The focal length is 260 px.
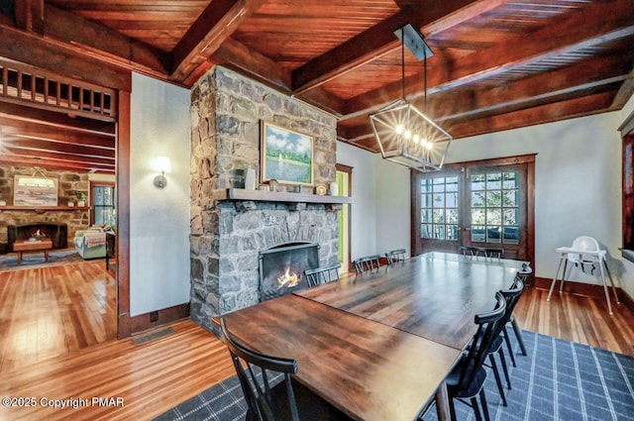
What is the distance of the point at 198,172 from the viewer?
10.00 ft

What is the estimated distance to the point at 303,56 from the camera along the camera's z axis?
293cm

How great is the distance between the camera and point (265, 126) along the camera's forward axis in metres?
3.12

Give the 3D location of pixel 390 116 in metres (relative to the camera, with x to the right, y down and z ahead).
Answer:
(1.21, -1.54, 4.31)

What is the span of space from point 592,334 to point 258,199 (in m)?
3.80

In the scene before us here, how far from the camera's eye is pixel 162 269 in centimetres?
300

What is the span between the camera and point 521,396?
188cm

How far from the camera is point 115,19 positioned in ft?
7.73

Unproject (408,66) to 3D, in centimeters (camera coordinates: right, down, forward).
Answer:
(106, -165, 303)

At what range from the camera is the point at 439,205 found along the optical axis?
530 cm

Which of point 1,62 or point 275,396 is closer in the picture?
point 275,396

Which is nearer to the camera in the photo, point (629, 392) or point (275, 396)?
point (275, 396)

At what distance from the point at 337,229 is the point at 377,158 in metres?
2.88

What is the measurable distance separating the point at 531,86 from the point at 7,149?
32.8 feet

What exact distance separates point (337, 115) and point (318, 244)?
1.99m

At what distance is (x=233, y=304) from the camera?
2.77m

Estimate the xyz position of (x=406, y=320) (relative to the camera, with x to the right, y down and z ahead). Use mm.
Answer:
(480, 588, 1407)

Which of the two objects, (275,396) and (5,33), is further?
(5,33)

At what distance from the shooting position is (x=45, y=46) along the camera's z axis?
238cm

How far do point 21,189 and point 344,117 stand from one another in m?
9.45

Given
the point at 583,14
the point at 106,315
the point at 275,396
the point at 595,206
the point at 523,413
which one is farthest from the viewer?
the point at 595,206

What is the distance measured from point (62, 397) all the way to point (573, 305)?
218 inches

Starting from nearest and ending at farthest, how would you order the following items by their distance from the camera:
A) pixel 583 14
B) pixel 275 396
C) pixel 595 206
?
pixel 275 396 < pixel 583 14 < pixel 595 206
